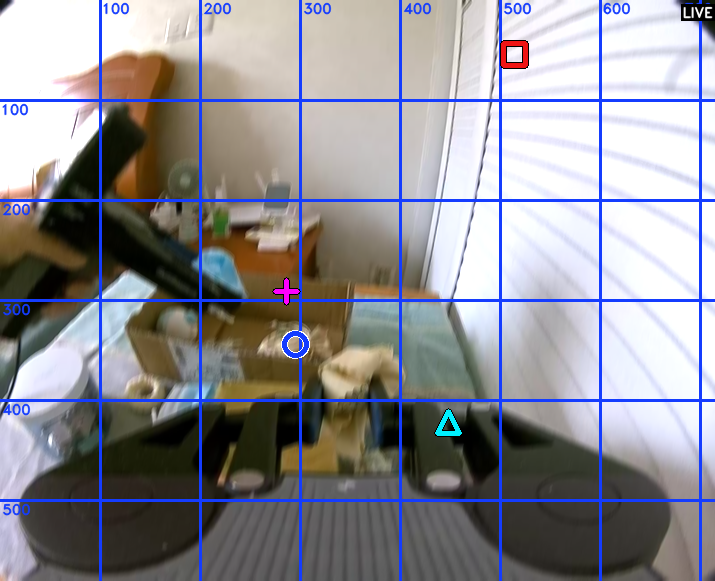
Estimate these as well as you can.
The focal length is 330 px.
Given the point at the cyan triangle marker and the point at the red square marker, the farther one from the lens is the point at the red square marker.
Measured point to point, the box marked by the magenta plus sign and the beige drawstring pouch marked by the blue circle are 3in apart.
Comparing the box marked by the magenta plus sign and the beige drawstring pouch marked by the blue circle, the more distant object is the box.
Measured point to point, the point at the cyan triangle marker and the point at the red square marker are 17in apart.
